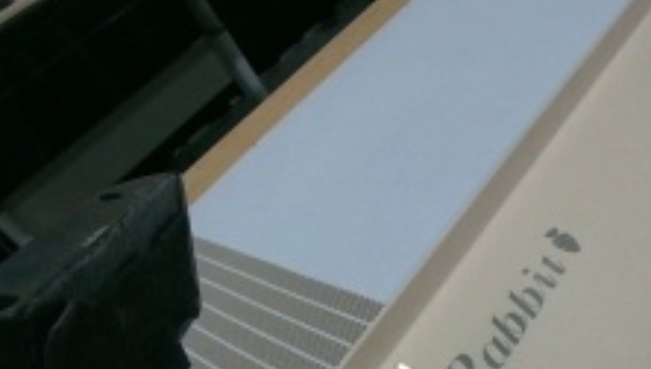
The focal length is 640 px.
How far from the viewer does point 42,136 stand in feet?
5.754

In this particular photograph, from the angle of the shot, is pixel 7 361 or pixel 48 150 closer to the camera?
pixel 7 361

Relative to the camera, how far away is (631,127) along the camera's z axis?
11.42 inches

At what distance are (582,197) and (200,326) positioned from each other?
0.205 meters

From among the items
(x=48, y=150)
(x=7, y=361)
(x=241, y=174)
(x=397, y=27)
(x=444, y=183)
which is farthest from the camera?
(x=48, y=150)

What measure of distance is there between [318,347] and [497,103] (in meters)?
0.184

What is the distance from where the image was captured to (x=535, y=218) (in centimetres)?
27.5

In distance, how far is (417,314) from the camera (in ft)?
0.863

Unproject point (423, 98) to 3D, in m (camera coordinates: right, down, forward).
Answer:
(0.067, -0.057, 0.423)

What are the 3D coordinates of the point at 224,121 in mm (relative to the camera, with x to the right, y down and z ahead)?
(-325, -206, 2213)

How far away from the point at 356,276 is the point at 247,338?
0.200 feet

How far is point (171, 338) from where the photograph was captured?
0.091 meters

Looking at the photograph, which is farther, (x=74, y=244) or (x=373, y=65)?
(x=373, y=65)

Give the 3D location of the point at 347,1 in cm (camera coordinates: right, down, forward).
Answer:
(7.9, -58.1, 208.0)

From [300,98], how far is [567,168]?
1.025 feet

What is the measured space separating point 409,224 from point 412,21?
0.886 ft

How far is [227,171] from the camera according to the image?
0.506 m

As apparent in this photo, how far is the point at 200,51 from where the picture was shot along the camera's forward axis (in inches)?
78.93

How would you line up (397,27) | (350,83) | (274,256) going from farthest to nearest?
(397,27) → (350,83) → (274,256)

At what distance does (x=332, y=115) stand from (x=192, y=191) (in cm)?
12.1

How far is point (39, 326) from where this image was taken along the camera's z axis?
0.068m

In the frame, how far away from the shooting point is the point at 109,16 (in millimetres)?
1857

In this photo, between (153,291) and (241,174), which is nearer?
(153,291)
